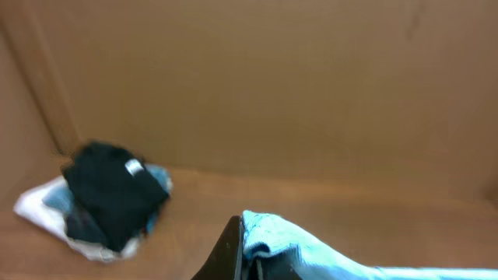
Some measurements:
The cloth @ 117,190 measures 0.16 m across.
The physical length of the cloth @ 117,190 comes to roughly 0.25 m.
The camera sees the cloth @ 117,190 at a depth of 0.61 m.
